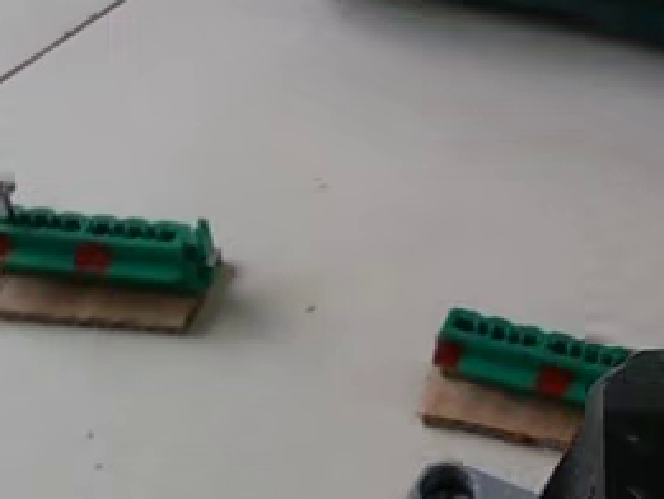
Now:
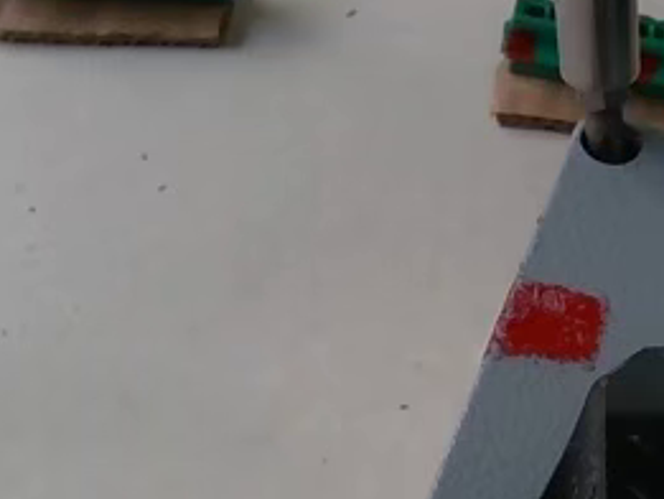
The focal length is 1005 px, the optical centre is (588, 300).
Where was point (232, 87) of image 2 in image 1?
[187, 374]
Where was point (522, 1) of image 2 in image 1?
[454, 314]
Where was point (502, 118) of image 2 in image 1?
[426, 419]
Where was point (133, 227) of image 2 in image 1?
out of view
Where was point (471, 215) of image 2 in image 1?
out of view
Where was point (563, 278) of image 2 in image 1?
out of view
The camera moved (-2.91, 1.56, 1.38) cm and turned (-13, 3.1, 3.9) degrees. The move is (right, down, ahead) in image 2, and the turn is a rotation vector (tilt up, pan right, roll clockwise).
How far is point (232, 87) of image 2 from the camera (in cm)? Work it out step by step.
Match in image 1: (187, 374)
Lens distortion: small
Corrected for the turn = (187, 374) rotated by (13, -3.1, -3.9) degrees = (118, 174)
Parallax in x = 118 - 232 = -114 px
Pixels from centre = 118 - 588 = -470 px
Depth = (focal length · move right - pixels from centre · move ahead) / parallax = (1005 · (-2.91) - (-470) · 1.38) / (-114) = (-2924.55 - (-648.6)) / (-114) = -2275.95 / (-114) = 20.0 cm
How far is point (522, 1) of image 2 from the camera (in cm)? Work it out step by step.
Match in image 1: (454, 314)
Lens distortion: small
Corrected for the turn = (454, 314) rotated by (13, -3.1, -3.9) degrees = (388, 93)
Parallax in x = 388 - 522 = -134 px
Pixels from centre = 388 - 588 = -200 px
Depth = (focal length · move right - pixels from centre · move ahead) / parallax = (1005 · (-2.91) - (-200) · 1.38) / (-134) = (-2924.55 - (-276)) / (-134) = -2648.55 / (-134) = 19.8 cm
